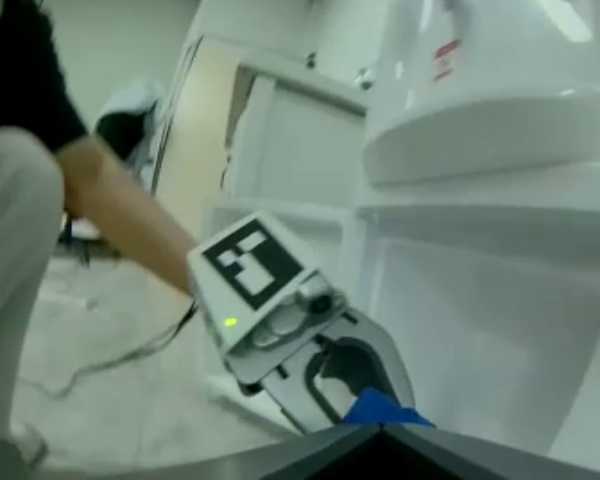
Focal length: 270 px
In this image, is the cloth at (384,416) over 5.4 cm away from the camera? yep
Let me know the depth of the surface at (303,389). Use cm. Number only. 16.8
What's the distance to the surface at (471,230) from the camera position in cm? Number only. 17.5
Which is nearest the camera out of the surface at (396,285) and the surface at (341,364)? surface at (341,364)
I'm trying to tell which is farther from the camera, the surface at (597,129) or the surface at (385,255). surface at (385,255)
